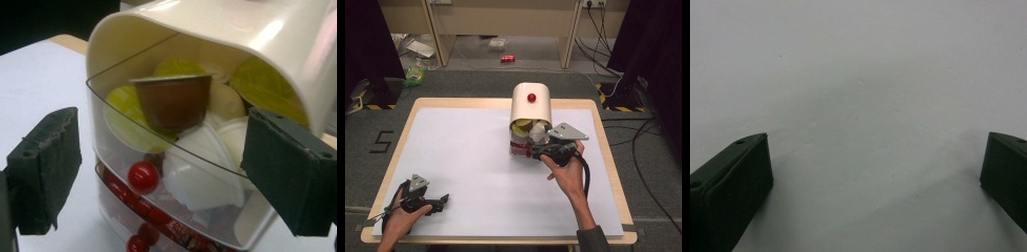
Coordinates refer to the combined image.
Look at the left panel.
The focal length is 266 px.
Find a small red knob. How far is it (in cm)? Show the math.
Location: (143, 177)
Edge pixels: (132, 166), (154, 188)
Size in the image = √((154 − 132)² + (188 − 166)²) = 31 px
Real size ≈ 1.6 cm
Distance = focal length × real size ÷ size in the image = 266 × 1.6 ÷ 31 = 13.7 cm
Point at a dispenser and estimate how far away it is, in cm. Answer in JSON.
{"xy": [268, 27], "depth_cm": 11.6}
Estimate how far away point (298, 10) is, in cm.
13.9
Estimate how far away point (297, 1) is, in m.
0.150
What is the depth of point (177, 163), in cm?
14.5
